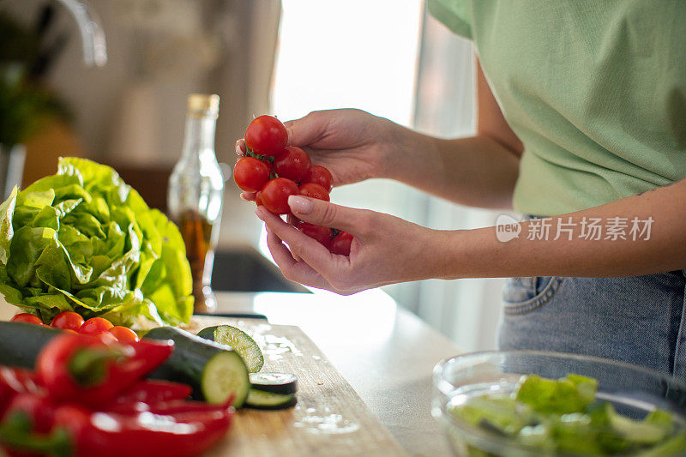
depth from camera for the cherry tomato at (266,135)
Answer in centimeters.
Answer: 94.2 cm.
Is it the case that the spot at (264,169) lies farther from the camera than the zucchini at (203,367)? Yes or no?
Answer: Yes.
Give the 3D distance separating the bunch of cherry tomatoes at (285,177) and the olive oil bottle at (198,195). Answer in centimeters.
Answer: 28.0 cm.
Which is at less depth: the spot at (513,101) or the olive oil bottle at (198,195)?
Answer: The spot at (513,101).
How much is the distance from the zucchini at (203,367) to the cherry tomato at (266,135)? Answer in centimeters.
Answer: 24.7 cm.
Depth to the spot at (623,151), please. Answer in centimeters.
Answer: 94.9 cm.
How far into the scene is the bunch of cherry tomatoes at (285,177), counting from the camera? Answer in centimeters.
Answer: 96.2 cm.
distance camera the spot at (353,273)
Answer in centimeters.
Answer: 88.7 cm.
